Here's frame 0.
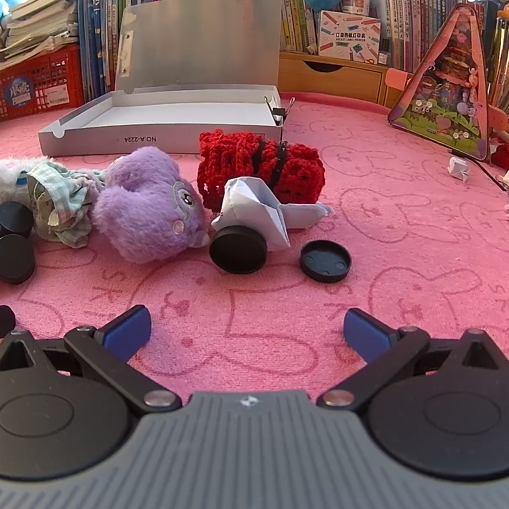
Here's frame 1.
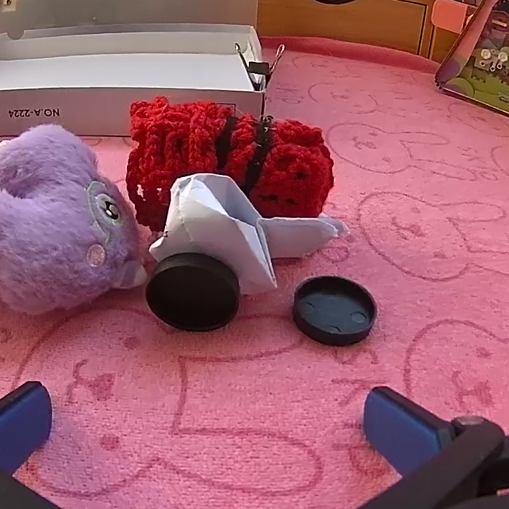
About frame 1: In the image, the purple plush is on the left.
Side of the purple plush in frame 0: left.
